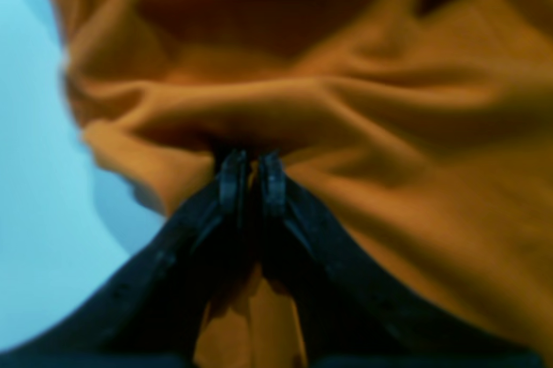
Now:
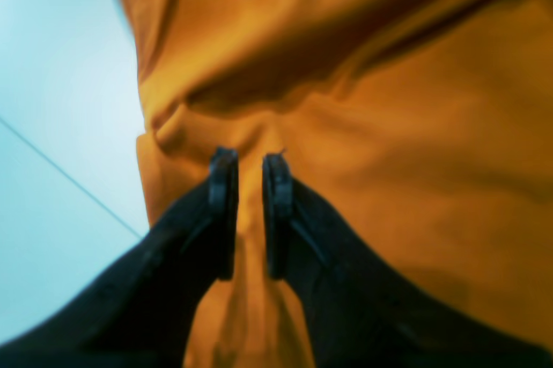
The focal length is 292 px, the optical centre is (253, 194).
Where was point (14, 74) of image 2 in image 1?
out of view
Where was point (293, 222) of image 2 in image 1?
on the gripper
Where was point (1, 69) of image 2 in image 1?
out of view
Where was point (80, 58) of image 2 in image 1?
out of view
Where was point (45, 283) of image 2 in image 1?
out of view
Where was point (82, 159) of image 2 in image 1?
out of view
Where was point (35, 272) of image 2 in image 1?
out of view
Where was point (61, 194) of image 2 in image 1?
out of view
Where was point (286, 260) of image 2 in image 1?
on the gripper
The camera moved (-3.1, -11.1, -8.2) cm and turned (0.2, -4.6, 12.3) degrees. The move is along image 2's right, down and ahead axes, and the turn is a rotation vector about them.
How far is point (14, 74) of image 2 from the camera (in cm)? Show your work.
Same point in image 1: out of view, so can't triangulate
Estimated depth ~ 18.3 cm
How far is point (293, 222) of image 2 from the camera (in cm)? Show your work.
Same point in image 1: it moves with the camera, so can't triangulate
Estimated depth ~ 8.0 cm
